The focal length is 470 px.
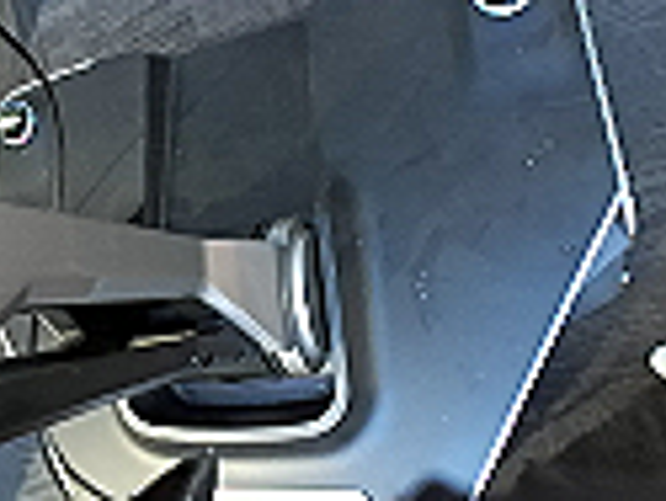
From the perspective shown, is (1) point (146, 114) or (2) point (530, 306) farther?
(1) point (146, 114)

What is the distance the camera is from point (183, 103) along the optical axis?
0.499 meters

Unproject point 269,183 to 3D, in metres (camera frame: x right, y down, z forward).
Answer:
(-0.062, -0.064, 0.446)

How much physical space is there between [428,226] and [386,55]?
16.5cm

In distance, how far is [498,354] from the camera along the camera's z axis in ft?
1.137

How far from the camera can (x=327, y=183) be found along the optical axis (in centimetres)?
41.7

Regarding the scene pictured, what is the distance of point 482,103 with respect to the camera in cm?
38.9

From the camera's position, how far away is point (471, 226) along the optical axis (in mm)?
373

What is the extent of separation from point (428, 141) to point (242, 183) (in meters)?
0.180

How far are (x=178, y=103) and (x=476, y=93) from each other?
0.309m

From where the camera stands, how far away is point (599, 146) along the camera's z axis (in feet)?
1.200

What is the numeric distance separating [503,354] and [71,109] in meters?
0.509

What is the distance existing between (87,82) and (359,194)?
35.2 centimetres

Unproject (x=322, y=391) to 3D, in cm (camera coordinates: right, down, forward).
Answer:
(-0.9, 11.3, 37.3)

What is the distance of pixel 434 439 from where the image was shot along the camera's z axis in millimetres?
341

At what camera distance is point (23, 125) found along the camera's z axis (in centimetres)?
50.9

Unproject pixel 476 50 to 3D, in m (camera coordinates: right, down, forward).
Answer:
(0.118, -0.166, 0.401)

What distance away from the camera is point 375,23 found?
440 millimetres

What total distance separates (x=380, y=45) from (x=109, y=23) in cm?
62.2
